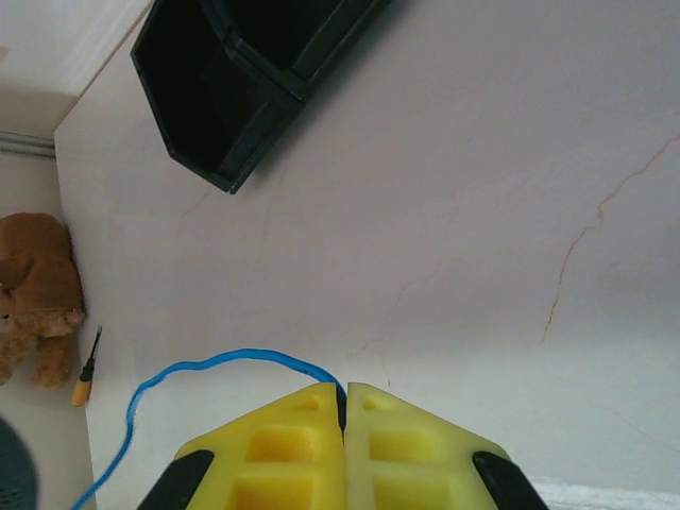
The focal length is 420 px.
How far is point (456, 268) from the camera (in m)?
0.29
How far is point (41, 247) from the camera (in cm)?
70.1
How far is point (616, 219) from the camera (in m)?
0.23
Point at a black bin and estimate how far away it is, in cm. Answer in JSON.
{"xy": [216, 90], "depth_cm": 46.1}
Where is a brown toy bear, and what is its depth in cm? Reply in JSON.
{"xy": [40, 296], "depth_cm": 66.9}
